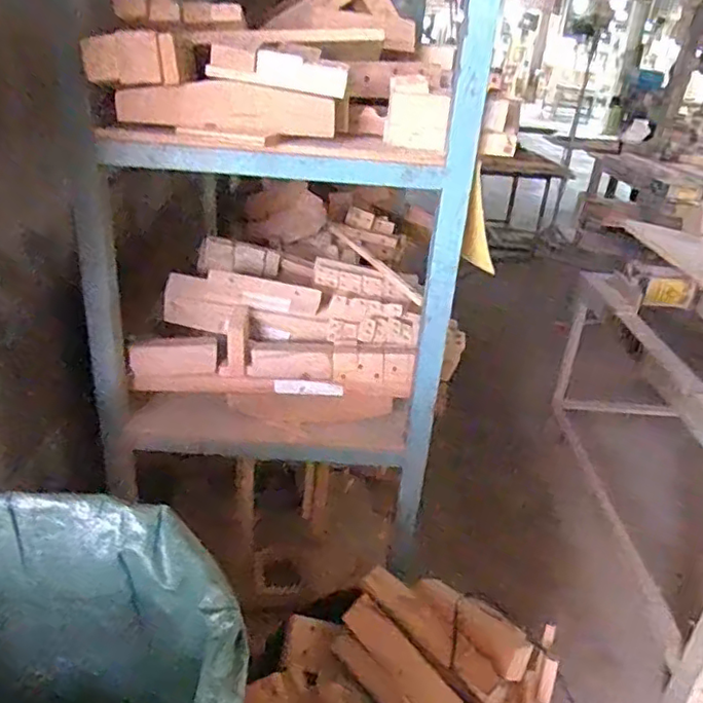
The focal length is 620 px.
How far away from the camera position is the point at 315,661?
1.19 m

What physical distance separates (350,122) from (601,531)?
5.687 feet

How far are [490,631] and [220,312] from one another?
2.697 feet

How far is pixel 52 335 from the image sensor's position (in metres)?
1.13

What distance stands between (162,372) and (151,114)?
0.53 meters

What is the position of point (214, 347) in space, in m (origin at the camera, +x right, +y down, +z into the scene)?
(-0.296, -0.008, 1.330)

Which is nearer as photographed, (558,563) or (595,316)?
(558,563)

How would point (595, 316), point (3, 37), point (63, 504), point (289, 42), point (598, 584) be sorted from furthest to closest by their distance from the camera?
1. point (595, 316)
2. point (598, 584)
3. point (289, 42)
4. point (3, 37)
5. point (63, 504)

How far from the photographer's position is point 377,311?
4.472 ft

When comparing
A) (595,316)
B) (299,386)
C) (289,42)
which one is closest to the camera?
(289,42)

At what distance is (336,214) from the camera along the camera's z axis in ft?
6.51

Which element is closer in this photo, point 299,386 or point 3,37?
point 3,37

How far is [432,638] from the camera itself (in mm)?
1124

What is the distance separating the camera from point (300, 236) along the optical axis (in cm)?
172.0

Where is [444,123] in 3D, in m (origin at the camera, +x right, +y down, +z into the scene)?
(0.157, -0.385, 1.043)

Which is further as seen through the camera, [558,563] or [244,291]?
[558,563]

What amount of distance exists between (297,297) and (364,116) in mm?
395

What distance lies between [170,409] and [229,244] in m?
0.40

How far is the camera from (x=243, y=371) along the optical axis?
4.383ft

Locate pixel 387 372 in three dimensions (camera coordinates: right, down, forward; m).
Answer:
(0.076, 0.044, 1.291)

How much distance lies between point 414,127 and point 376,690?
3.329 feet

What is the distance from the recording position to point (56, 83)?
1.05m

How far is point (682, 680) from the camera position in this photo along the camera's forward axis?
1604mm
